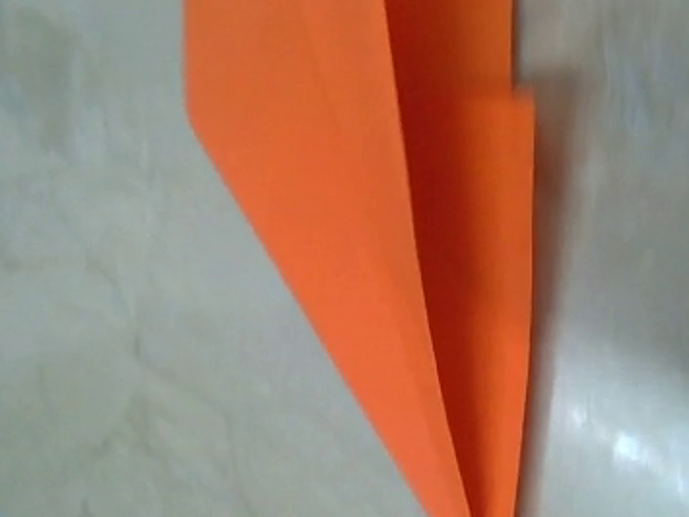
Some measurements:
- how much further back is the point at (x=348, y=173) compared to the point at (x=519, y=253)
Use millimeters. No need to be exact.
= 29
- how much further back is the point at (x=68, y=276) compared to the point at (x=363, y=47)
Use millimeters. No need to be exact.
= 108
- how much further back is the point at (x=109, y=158) compared to the point at (x=315, y=294)
Use millimeters. No need to be exact.
= 57
